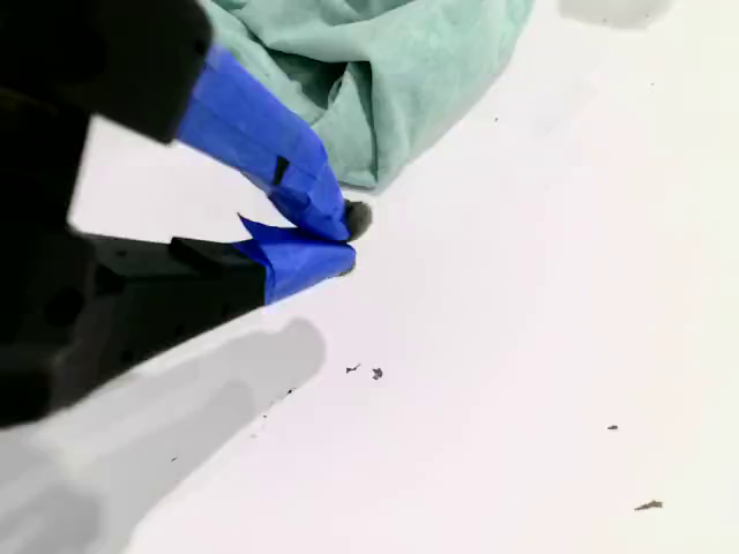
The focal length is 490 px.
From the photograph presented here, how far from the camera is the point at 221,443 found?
138mm

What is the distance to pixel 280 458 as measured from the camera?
0.450ft

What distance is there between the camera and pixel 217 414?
0.462ft
